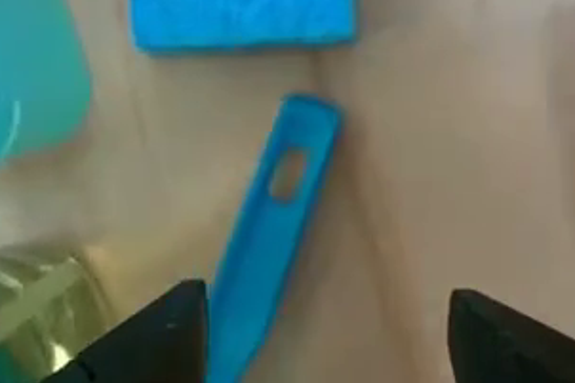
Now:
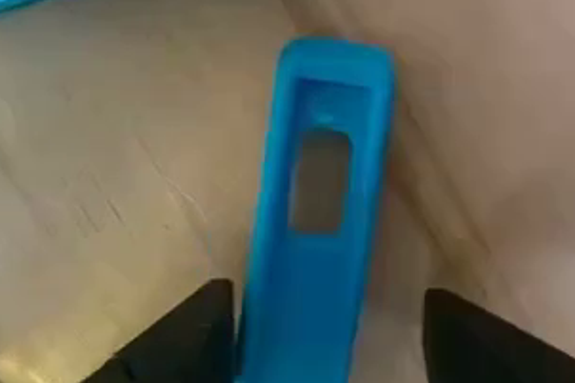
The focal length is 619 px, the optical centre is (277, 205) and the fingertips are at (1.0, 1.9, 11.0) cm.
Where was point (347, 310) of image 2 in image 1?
[287, 250]
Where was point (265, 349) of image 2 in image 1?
[233, 269]
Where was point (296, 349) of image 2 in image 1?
[251, 271]
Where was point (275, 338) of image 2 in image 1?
[241, 262]
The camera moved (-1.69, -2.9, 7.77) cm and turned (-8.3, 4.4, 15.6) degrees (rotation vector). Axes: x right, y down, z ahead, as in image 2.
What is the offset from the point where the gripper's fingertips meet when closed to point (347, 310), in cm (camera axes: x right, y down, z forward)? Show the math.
In image 1: (287, 250)
Lens distortion: small
With the camera's turn undone = (287, 250) rotated by (8.3, -4.4, -15.6) degrees = (240, 163)
Shift in y = 163 - 310 = -147 px
Pixels from centre = 163 - 205 = -42 px
Depth = (focal length * move down - pixels from centre * move ahead) / shift = (619 * (-2.9) - (-42) * 7.77) / (-147) = (-1795.1 - (-326.34)) / (-147) = -1468.76 / (-147) = 10.0 cm
Right of the camera = (x - centre x) * depth / focal length = (347 - 277) * 10.0 / 619 = 1.1 cm
Down from the camera = (y - centre y) * depth / focal length = (310 - 205) * 10.0 / 619 = 1.7 cm
Offset = (right, down, depth) - fingertips = (1.1, 1.7, 10.0) - (1.0, 1.9, 11.0) = (0.1, -0.2, -1.0) cm
Between the fingers? yes
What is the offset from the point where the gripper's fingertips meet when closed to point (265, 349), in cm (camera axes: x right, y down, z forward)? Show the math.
In image 1: (233, 269)
Lens distortion: small
With the camera's turn undone = (233, 269) rotated by (8.3, -4.4, -15.6) degrees = (193, 196)
Shift in y = 196 - 349 = -153 px
Pixels from centre = 196 - 205 = -9 px
Depth = (focal length * move down - pixels from centre * move ahead) / shift = (619 * (-2.9) - (-9) * 7.77) / (-153) = (-1795.1 - (-69.93)) / (-153) = -1725.17 / (-153) = 11.3 cm
Right of the camera = (x - centre x) * depth / focal length = (265 - 277) * 11.3 / 619 = -0.2 cm
Down from the camera = (y - centre y) * depth / focal length = (349 - 205) * 11.3 / 619 = 2.6 cm
Offset = (right, down, depth) - fingertips = (-0.2, 2.6, 11.3) - (1.0, 1.9, 11.0) = (-1.2, 0.7, 0.3) cm
Between the fingers? yes
